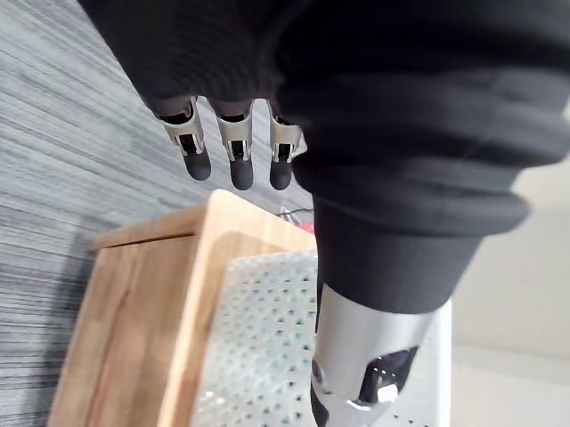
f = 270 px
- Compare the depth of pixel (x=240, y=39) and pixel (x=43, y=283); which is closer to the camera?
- pixel (x=240, y=39)
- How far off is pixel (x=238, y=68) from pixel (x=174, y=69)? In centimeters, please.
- 2.0 centimeters
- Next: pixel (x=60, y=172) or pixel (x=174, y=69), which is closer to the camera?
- pixel (x=174, y=69)
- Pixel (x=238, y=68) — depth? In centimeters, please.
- 7.2 centimeters
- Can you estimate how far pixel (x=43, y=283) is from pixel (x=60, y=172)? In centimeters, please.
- 20.1 centimeters
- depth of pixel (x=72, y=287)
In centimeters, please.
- 49.2 centimeters
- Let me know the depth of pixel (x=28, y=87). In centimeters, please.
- 47.8 centimeters
